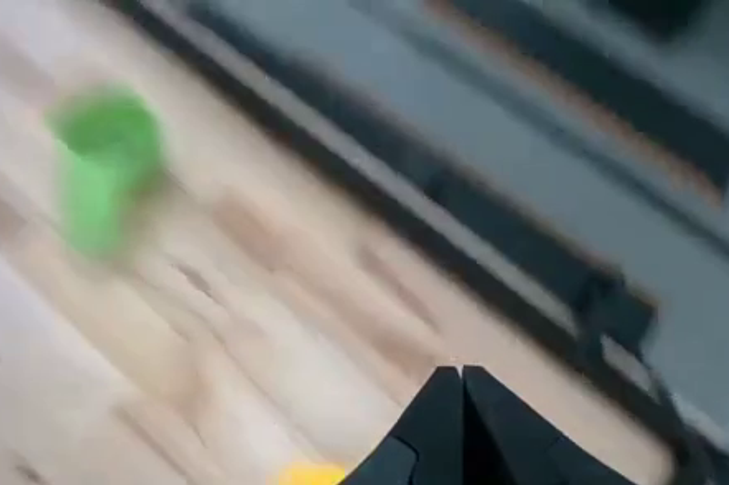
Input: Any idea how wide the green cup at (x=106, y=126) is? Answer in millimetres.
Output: 79 mm
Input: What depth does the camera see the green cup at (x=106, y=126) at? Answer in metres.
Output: 0.421 m
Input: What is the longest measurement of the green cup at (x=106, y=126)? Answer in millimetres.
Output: 126 mm
